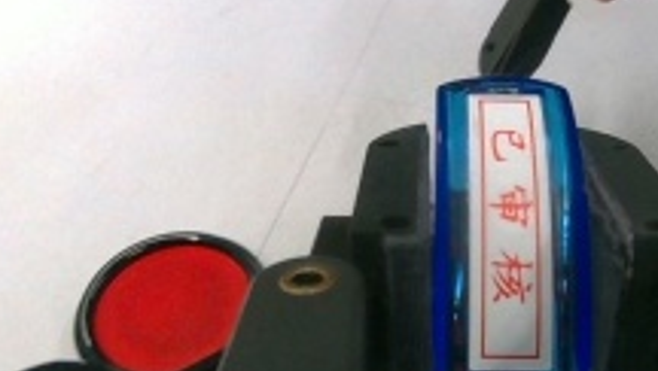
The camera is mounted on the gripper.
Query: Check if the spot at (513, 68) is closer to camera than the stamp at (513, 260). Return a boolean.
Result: False
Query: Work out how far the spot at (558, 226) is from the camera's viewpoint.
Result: 9 centimetres.
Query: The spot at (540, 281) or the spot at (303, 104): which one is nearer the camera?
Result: The spot at (540, 281).
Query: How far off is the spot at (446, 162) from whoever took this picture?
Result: 9 centimetres.
